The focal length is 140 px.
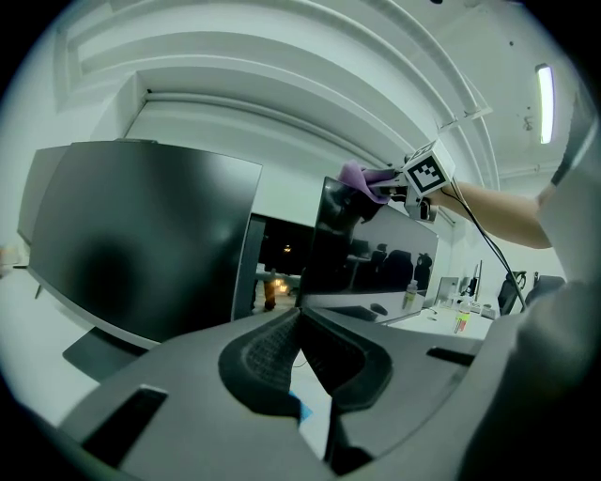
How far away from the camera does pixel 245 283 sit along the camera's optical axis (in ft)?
2.244

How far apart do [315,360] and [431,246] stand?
669 millimetres

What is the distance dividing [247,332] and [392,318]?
0.540 m

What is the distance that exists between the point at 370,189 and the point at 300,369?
50.3 cm

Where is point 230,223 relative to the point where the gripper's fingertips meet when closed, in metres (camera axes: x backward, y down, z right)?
(-0.092, -0.076, -0.114)

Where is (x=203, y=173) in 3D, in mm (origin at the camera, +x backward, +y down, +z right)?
(-190, -104, -157)

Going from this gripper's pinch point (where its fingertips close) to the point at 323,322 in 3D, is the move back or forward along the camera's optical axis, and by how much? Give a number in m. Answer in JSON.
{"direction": "back", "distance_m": 0.027}

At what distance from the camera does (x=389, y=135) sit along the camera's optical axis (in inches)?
27.40

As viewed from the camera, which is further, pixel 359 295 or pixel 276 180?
pixel 276 180

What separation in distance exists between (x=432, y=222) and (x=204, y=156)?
0.485m

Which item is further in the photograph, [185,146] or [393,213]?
[185,146]

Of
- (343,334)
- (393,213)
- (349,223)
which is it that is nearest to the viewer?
(343,334)

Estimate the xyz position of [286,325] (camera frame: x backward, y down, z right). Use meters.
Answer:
(-0.087, 0.060, -0.010)

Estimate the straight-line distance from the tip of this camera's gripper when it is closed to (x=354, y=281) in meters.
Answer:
0.259

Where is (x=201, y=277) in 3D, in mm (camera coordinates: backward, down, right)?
(-173, 56, -140)

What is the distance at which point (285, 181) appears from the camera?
0.702 meters

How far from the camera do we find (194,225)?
0.179 m

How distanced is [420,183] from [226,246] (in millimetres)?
344

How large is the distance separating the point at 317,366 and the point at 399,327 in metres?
0.779

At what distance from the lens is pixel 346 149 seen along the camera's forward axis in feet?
2.749

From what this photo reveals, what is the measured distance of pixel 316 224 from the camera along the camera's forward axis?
0.291 metres

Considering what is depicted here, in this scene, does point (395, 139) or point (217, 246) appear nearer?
point (217, 246)

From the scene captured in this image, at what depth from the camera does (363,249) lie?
33.4cm

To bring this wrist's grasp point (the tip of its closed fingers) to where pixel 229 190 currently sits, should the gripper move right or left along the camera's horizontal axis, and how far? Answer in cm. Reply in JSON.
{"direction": "left", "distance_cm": 12.1}

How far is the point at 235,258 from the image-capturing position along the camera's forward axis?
0.197 metres

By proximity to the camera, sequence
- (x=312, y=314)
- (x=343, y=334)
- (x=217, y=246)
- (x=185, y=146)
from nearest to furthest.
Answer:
(x=343, y=334), (x=312, y=314), (x=217, y=246), (x=185, y=146)

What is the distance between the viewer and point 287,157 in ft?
2.305
